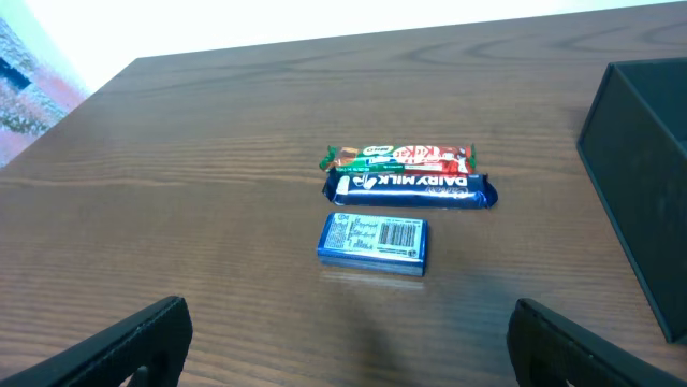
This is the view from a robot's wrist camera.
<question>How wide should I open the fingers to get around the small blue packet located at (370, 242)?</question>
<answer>40 millimeters</answer>
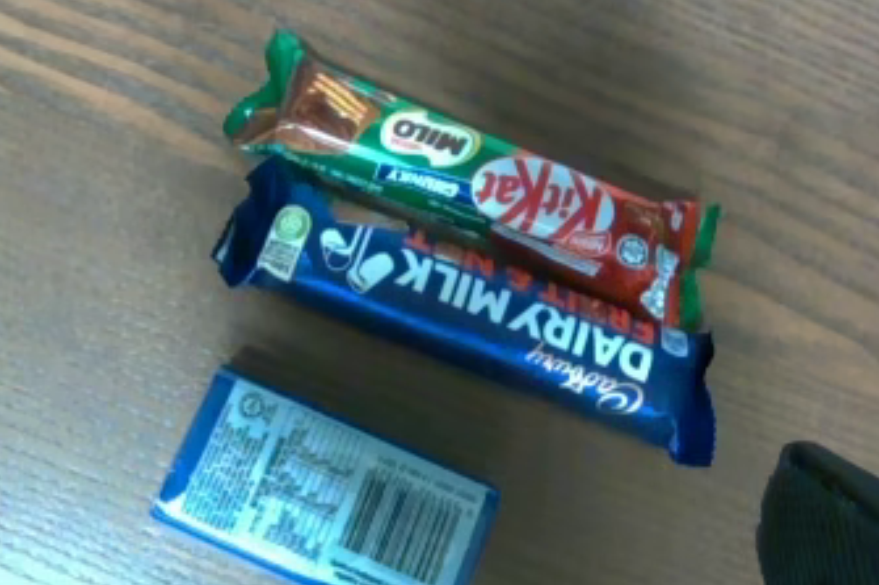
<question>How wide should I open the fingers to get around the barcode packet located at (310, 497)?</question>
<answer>36 millimeters</answer>
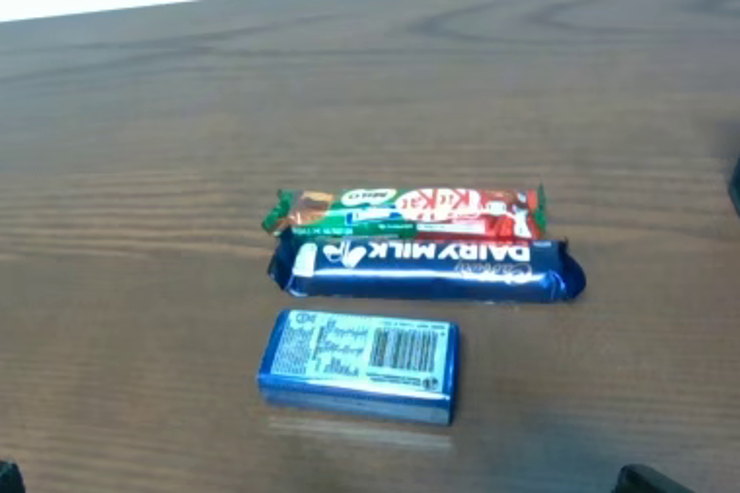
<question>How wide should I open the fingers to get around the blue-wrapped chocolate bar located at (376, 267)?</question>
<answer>26 millimeters</answer>
